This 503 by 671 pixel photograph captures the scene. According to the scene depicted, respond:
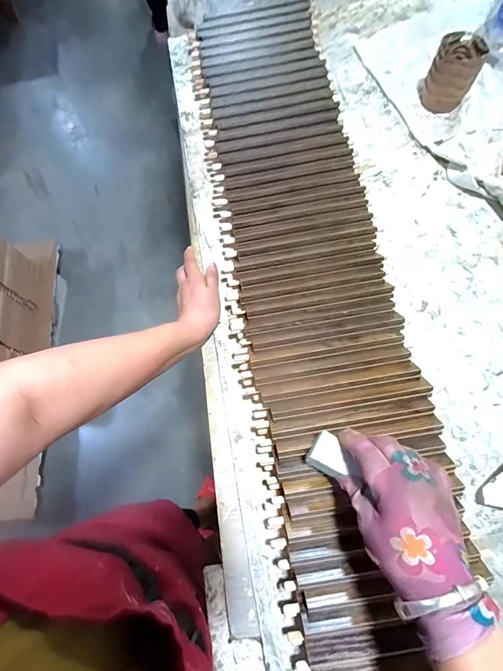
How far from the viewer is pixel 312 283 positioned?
40.9 centimetres

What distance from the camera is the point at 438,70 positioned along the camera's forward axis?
0.521 m

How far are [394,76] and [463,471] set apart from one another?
25.35 inches

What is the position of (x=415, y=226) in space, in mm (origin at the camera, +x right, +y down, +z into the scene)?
(241, -156, 492)

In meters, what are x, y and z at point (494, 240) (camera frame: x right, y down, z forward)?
(0.351, -0.133, 0.484)

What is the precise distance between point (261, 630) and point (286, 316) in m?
0.362

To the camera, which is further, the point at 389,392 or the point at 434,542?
the point at 389,392

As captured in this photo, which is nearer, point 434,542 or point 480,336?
point 434,542

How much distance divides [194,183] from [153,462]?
1.033 metres

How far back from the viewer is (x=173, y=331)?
1.236ft

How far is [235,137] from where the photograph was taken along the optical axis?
502mm

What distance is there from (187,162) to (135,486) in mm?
1103

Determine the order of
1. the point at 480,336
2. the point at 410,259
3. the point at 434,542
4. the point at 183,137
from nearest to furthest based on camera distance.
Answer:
the point at 434,542, the point at 480,336, the point at 410,259, the point at 183,137

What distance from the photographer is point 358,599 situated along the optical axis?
28.7 centimetres

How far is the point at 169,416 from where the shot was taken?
1.264 meters

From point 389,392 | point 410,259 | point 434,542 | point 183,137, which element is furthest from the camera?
point 183,137

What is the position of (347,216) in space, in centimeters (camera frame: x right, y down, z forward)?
(12.6, -15.4, 44.1)

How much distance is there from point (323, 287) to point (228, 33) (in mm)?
473

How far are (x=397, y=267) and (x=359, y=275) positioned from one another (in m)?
0.100

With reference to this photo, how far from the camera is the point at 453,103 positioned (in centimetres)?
54.3

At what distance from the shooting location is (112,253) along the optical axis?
5.481ft

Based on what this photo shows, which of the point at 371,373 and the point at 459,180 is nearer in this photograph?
the point at 371,373

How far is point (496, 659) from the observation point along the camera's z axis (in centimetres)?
17.5
